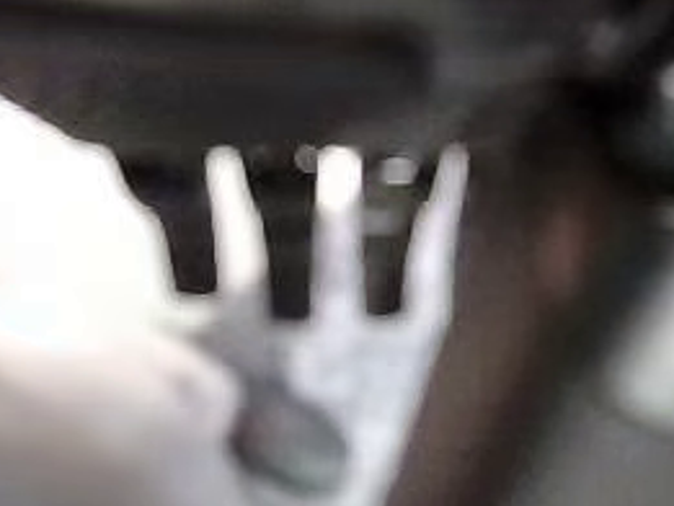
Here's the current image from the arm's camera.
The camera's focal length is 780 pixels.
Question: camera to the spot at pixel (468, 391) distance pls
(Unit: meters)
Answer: around 0.060m

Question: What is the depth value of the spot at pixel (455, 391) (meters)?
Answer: around 0.062m

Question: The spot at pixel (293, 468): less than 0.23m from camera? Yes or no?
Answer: no

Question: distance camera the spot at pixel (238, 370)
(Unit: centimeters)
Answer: around 54.1cm

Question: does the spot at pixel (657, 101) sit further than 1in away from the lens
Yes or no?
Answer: yes

